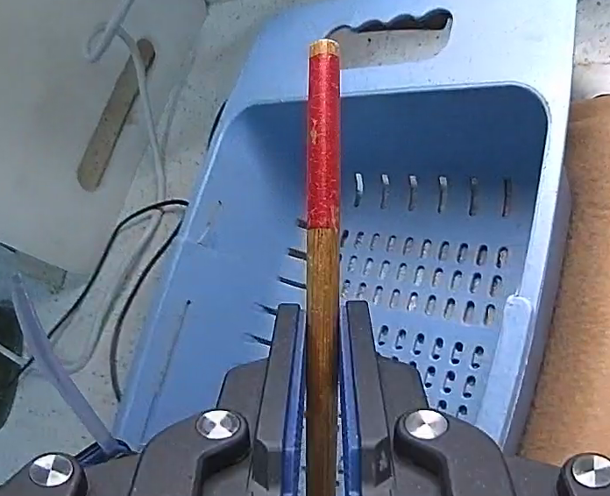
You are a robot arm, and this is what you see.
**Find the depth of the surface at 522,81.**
0.176 metres

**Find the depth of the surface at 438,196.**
0.269 metres

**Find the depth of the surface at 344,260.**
0.296 metres

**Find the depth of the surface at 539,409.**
0.190 metres

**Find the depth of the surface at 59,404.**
0.414 metres

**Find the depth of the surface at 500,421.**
0.144 metres

